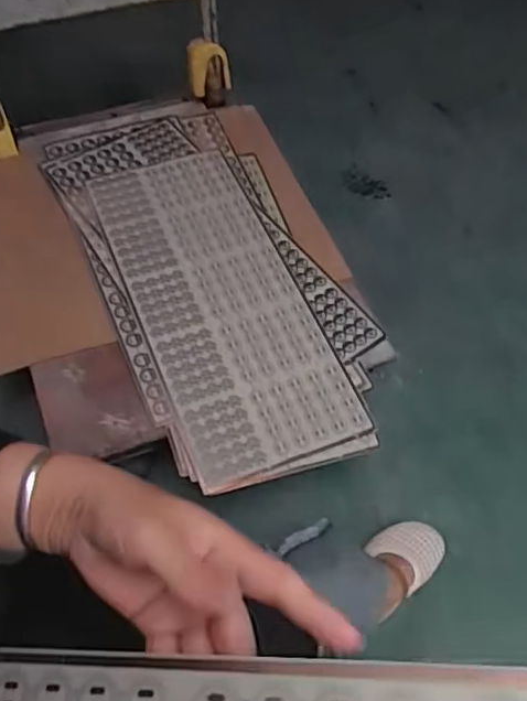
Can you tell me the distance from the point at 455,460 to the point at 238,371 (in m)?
0.429

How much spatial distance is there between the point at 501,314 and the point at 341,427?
0.521 meters

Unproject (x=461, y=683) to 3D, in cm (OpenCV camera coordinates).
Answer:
(7.7, 13.1, 25.4)

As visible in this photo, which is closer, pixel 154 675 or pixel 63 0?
pixel 154 675

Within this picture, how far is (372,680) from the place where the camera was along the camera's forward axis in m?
0.266

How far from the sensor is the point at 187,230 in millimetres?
1058

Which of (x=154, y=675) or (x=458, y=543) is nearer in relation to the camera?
(x=154, y=675)

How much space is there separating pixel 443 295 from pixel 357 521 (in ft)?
1.622

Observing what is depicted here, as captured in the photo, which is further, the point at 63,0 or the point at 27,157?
the point at 27,157

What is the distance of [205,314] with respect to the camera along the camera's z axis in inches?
38.53

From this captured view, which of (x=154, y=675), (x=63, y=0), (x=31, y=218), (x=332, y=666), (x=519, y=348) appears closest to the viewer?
(x=332, y=666)

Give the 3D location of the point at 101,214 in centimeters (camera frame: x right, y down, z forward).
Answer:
(-25.8, -21.7, 106.4)

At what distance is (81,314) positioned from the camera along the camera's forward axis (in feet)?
3.208

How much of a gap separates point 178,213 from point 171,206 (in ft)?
0.054

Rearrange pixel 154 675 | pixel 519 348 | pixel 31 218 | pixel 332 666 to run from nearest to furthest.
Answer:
pixel 332 666 → pixel 154 675 → pixel 31 218 → pixel 519 348

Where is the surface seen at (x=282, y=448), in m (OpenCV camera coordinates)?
(0.026, 0.131, 0.884)

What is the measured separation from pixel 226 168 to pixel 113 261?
10.78 inches

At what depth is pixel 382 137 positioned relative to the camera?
1.587 m

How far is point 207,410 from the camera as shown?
0.900m

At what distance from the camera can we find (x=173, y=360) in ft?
3.072

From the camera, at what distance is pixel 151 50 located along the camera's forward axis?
1352 millimetres

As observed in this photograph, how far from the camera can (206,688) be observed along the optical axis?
29.2 cm

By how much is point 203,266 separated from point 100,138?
31.7 centimetres
